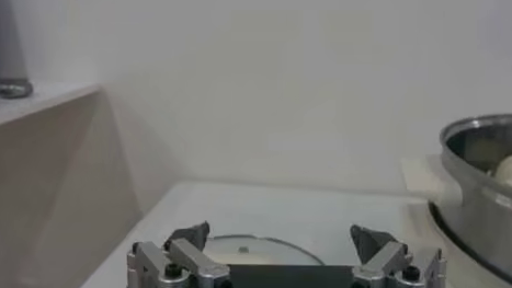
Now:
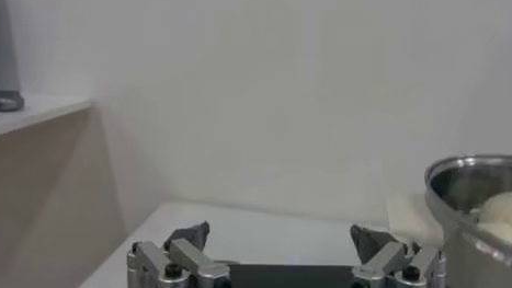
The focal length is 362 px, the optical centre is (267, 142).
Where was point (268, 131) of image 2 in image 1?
[276, 106]
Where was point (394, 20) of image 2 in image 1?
out of view
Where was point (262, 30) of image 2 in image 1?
[266, 1]
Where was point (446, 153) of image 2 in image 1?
[460, 116]
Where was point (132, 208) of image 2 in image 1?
[145, 190]
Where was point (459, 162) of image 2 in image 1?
[475, 123]
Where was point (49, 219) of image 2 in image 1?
[66, 204]
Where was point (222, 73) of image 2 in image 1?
[227, 49]
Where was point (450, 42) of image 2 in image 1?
[460, 3]
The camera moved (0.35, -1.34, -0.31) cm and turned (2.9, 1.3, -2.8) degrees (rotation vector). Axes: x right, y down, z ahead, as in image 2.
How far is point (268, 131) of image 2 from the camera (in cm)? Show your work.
Match in image 1: (276, 106)
Lens distortion: small
With the camera's turn undone = (276, 106) rotated by (-2.9, -1.3, 2.8) degrees = (269, 125)
Parallax in y = 125 − 131 = -6 px, too small to triangulate
Estimated depth ≈ 70.6 cm
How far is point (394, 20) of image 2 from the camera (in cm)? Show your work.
Match in image 1: out of view, so can't triangulate
Estimated depth ≈ 61.1 cm
